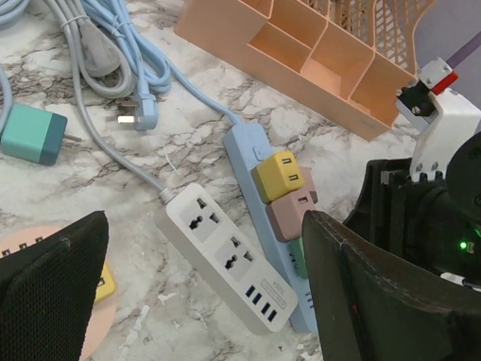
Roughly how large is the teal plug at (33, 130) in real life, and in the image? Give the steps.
True size ≈ 4.4 cm
Opposite edges: (26, 159), (40, 109)
Apparent size = √((40 - 26)² + (159 - 109)²) = 52 px
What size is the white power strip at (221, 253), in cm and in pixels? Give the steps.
True size ≈ 15.6 cm
Opposite edges: (172, 199), (284, 323)
Apparent size = √((284 - 172)² + (323 - 199)²) = 167 px
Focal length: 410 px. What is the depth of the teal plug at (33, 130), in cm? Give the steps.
Distance = focal length · true size / apparent size = 410 · 4.4 / 52 = 34.7 cm
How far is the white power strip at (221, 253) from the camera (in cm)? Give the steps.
Distance = focal length · true size / apparent size = 410 · 15.6 / 167 = 38.3 cm
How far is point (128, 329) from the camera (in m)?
0.345
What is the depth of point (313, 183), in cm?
47.5
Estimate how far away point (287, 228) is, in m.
0.401
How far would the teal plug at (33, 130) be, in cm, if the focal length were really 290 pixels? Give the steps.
Distance = focal length · true size / apparent size = 290 · 4.4 / 52 = 24.5 cm
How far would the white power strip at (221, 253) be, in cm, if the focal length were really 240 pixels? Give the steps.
Distance = focal length · true size / apparent size = 240 · 15.6 / 167 = 22.4 cm
